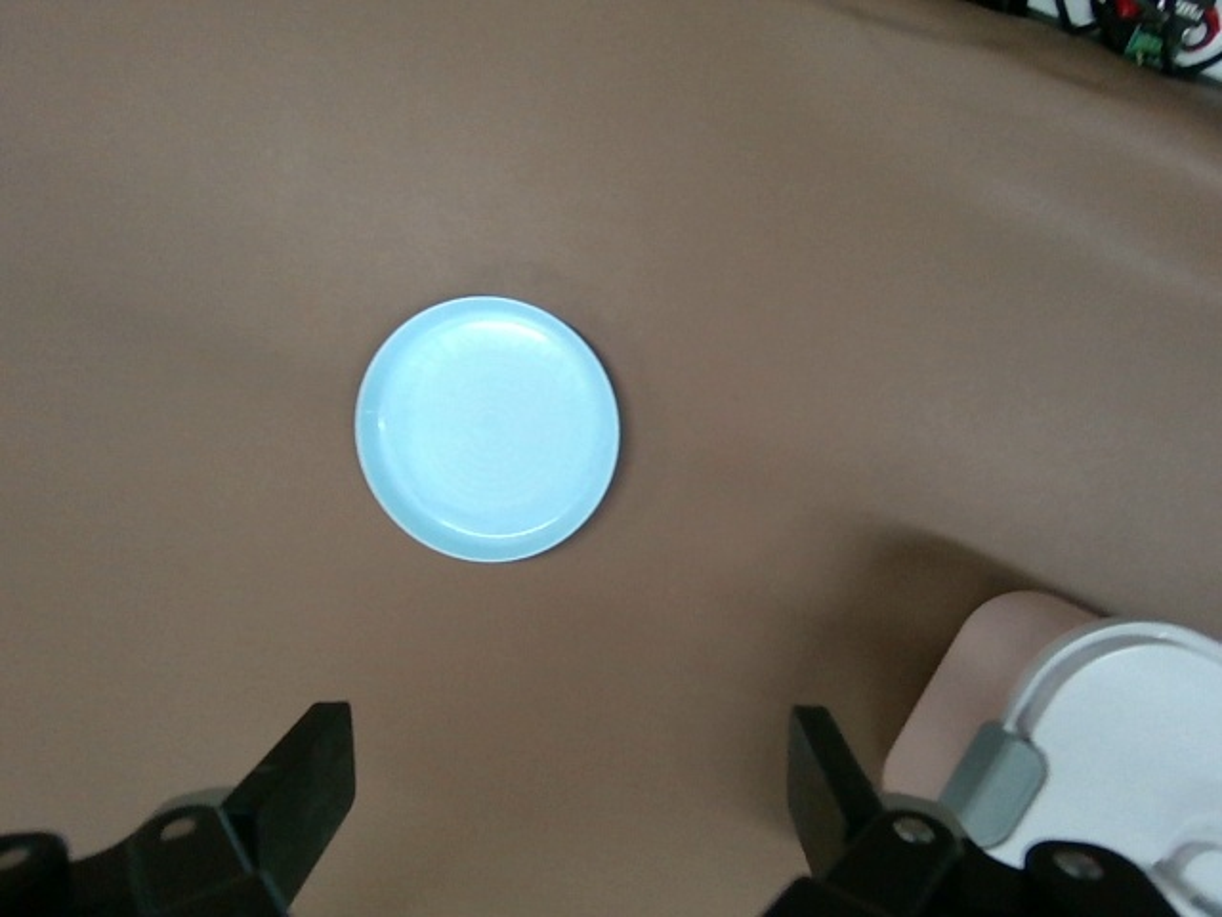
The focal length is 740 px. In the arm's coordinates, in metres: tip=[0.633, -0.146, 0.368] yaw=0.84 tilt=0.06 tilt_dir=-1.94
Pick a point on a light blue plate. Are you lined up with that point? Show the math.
Light blue plate: at (485, 402)
Going straight down, the gripper lands at: (632, 496)
Error right in the image ~ -0.103 m
Error up in the image ~ 0.070 m
Image right, in the arm's axes = (cos(yaw), sin(yaw)) = (cos(0.84), sin(0.84)) = (0.667, 0.745)
Image up, in the arm's axes = (-sin(yaw), cos(yaw)) = (-0.745, 0.667)
Move = error right * image right + error up * image up = -0.103 * (0.667, 0.745) + 0.070 * (-0.745, 0.667) = (-0.121, -0.030) m
New position = tip + move = (0.633, -0.146) + (-0.121, -0.030) = (0.512, -0.176) m
Length of the move = sqrt((-0.121)**2 + (-0.030)**2) = 0.125 m
Lined up (within 0.02 m)? 0.125 >= 0.02, so no
